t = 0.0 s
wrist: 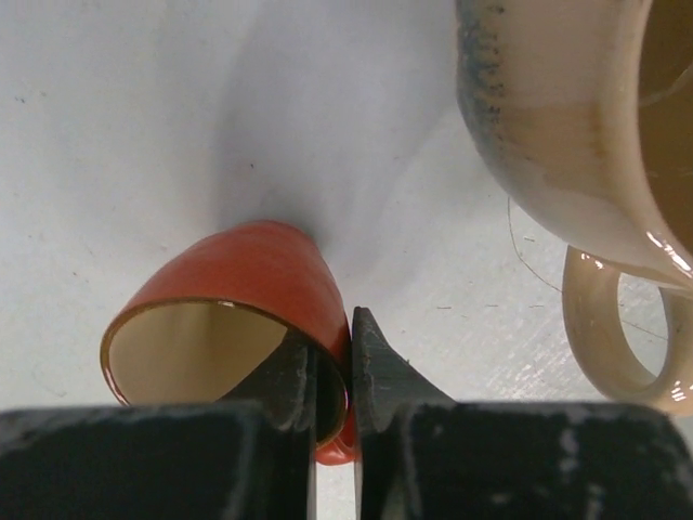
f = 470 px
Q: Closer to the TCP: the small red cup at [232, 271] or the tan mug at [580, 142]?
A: The small red cup
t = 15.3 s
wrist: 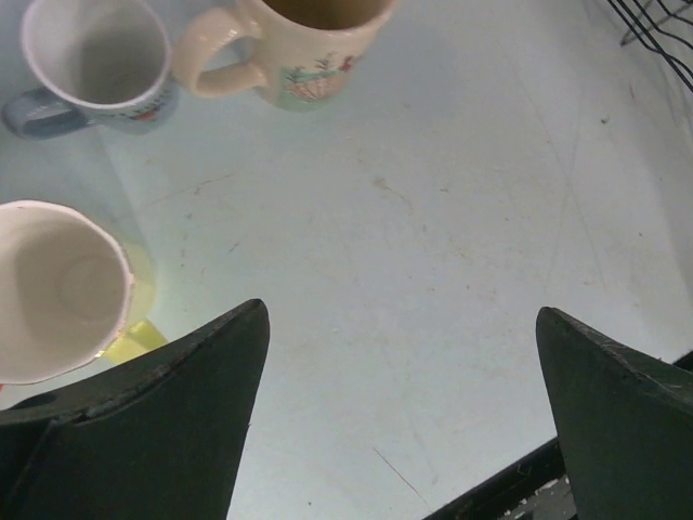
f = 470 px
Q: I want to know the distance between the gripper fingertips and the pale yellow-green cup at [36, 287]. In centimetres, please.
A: 26.1 centimetres
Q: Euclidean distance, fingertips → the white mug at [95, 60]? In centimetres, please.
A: 26.1 centimetres
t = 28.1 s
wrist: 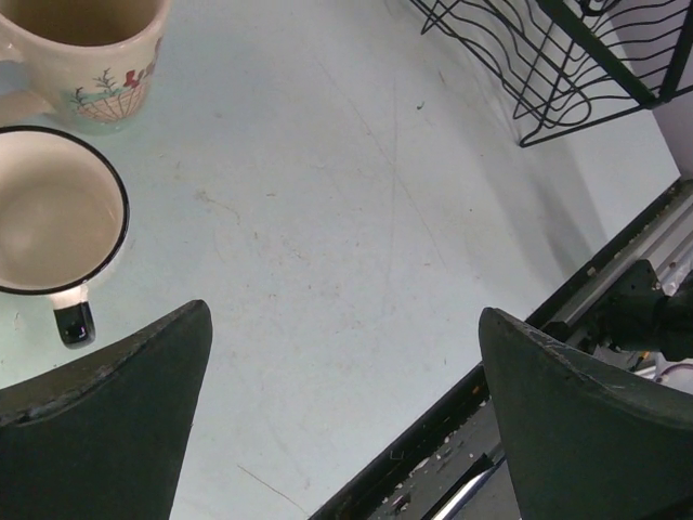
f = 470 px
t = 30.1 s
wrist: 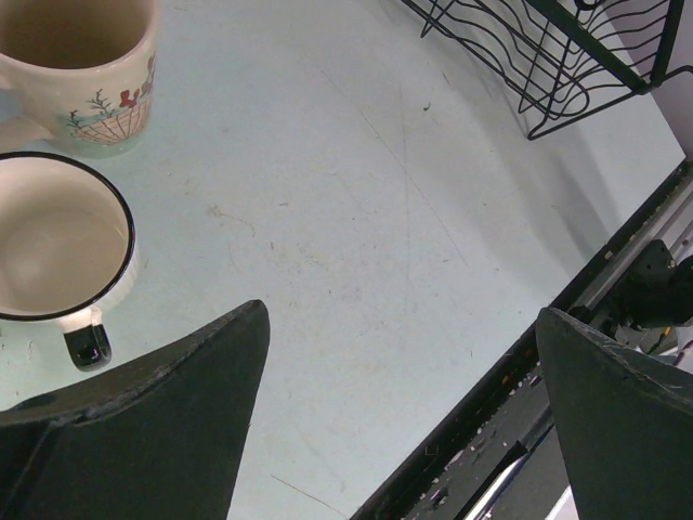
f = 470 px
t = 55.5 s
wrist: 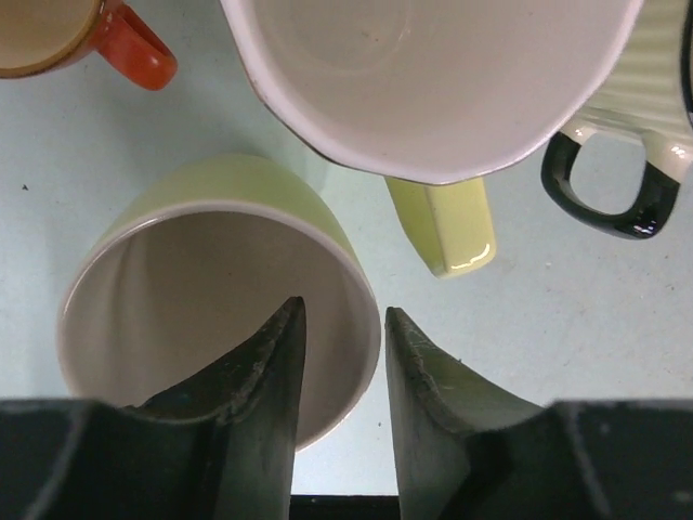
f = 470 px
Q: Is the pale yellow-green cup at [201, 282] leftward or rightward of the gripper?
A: Left
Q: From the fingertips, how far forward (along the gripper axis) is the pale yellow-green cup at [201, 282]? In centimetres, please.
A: 3.7 centimetres
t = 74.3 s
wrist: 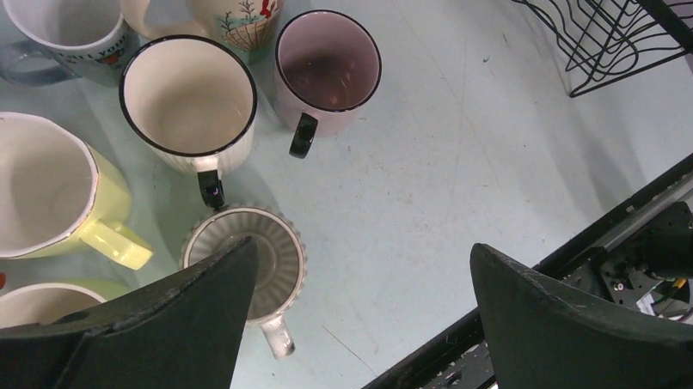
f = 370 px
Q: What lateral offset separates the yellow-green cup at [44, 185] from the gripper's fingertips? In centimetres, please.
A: Left 24.8 centimetres
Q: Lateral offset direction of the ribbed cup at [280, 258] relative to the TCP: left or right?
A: Left
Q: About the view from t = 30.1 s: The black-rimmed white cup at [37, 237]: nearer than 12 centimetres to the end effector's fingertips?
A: No
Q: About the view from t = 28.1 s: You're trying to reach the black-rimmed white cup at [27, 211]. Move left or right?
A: Left
